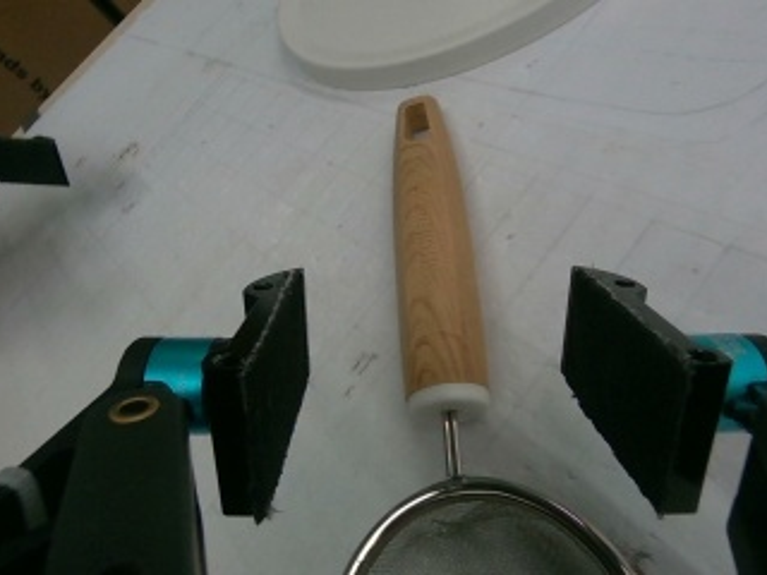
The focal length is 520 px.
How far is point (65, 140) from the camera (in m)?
0.38
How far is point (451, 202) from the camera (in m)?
0.16
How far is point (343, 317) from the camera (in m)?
0.17
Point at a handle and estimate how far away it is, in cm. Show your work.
Location: (437, 288)
Endpoints: (397, 261), (474, 255)
Apparent size = √((474 - 397)² + (261 - 255)²) = 77 px
Physical size ≈ 2.2 cm
Depth = focal length × physical size / apparent size = 520 × 2.2 / 77 = 14.9 cm
